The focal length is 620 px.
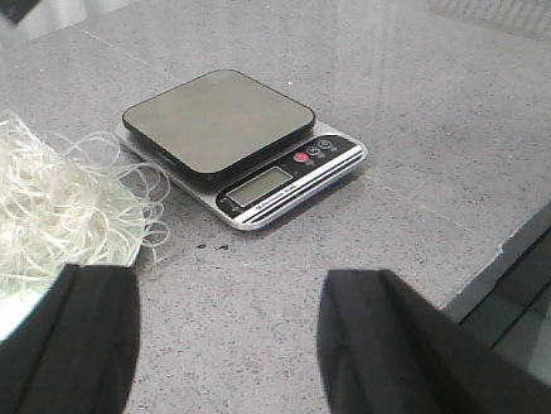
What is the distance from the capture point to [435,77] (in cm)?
66.7

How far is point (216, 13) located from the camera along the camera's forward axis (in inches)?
33.12

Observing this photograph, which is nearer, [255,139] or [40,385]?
[40,385]

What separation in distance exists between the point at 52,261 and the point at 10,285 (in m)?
0.037

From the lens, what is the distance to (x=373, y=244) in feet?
1.538

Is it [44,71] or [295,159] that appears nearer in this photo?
[295,159]

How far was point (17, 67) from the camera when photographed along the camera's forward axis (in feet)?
2.417

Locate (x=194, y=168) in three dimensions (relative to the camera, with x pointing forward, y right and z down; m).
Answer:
(0.489, -0.064, -0.031)

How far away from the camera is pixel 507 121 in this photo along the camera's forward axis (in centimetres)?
59.4

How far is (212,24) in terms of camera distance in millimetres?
811

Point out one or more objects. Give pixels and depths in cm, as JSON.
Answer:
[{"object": "vermicelli", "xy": [18, 212], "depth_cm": 41.6}]

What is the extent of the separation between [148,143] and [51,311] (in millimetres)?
446

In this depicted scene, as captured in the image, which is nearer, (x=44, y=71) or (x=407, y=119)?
(x=407, y=119)

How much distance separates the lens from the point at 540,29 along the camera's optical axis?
0.744 m

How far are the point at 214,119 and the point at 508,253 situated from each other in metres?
0.262

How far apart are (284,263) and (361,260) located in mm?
55

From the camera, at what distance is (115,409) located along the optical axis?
0.310 ft

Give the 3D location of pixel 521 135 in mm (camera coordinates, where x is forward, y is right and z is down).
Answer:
(574, 221, -65)
